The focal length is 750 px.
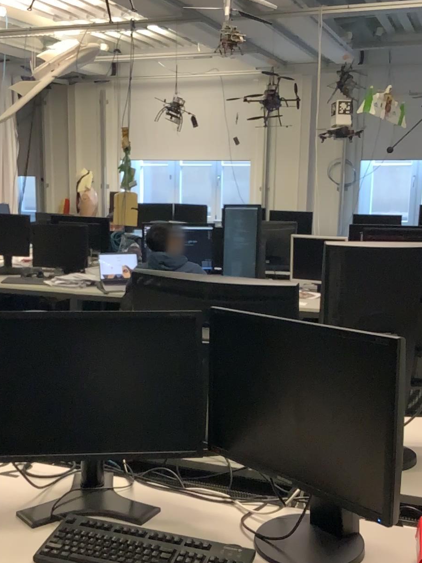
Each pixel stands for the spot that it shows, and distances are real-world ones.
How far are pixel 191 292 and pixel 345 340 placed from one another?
869mm

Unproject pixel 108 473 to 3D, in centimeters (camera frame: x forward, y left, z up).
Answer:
(207, 29, -54)

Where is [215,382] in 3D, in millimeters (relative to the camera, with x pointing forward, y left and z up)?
(1797, -12, -245)

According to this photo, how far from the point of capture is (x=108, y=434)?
5.81ft

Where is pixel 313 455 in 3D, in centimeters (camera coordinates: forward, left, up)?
(156, -22, -37)

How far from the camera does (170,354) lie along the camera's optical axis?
5.94ft

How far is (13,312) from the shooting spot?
1.81 metres

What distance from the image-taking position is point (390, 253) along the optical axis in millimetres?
2143

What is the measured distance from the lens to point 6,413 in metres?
1.76

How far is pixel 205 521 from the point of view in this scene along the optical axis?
69.7 inches

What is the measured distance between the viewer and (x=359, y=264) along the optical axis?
2.17 metres

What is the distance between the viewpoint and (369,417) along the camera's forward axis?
1442 mm

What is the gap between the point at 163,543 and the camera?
1.61 m

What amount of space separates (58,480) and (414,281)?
3.76 feet
